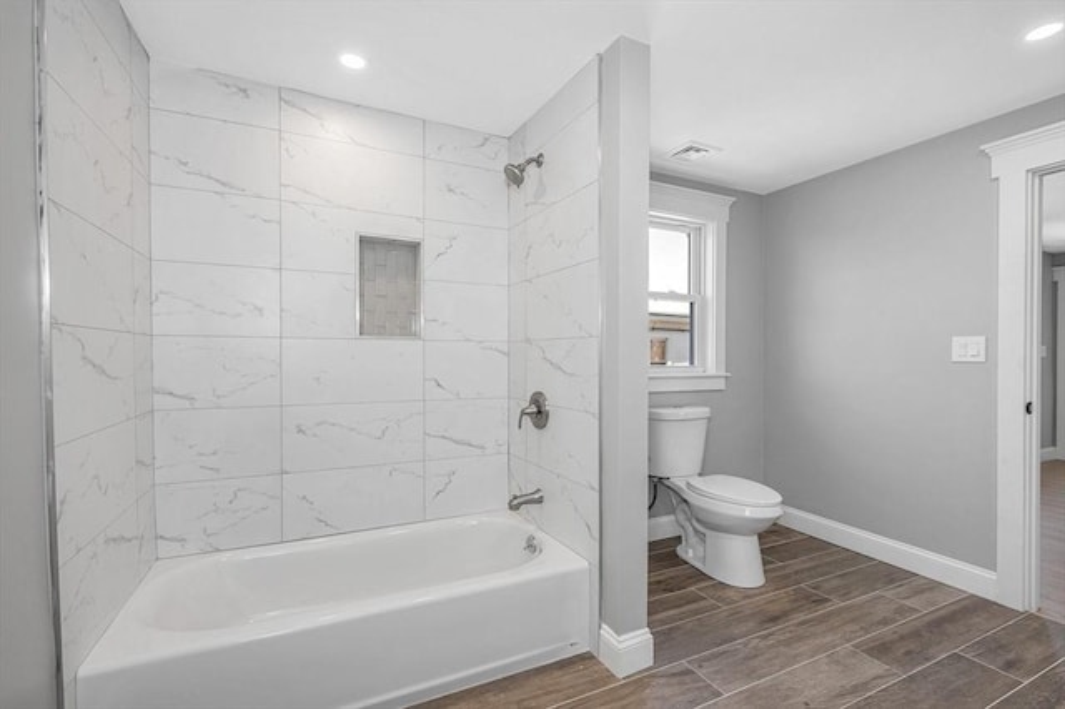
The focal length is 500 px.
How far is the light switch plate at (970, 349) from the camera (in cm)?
247.2
